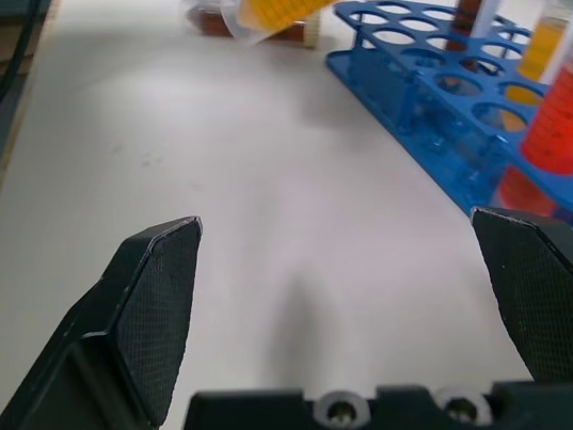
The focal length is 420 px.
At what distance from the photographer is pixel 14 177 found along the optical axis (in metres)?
0.223

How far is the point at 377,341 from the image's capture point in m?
0.161

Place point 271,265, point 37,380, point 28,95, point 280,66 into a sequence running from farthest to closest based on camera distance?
point 280,66
point 28,95
point 271,265
point 37,380

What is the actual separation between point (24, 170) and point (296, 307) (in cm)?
16.6

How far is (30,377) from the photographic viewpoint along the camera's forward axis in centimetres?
5.6

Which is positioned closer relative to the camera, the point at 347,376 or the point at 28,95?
the point at 347,376

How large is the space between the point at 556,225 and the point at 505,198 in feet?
0.452

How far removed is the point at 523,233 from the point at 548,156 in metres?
0.121

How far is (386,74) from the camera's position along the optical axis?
0.874 ft

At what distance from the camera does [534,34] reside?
0.240 metres

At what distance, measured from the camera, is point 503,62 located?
0.262 m

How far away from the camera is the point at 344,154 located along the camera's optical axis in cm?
25.3

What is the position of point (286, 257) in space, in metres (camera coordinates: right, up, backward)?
(0.000, -0.019, -0.190)

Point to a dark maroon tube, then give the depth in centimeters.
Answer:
(211,19), 35.7 centimeters

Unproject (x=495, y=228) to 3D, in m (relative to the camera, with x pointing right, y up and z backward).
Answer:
(0.046, -0.003, -0.090)

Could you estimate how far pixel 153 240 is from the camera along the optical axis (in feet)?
0.258
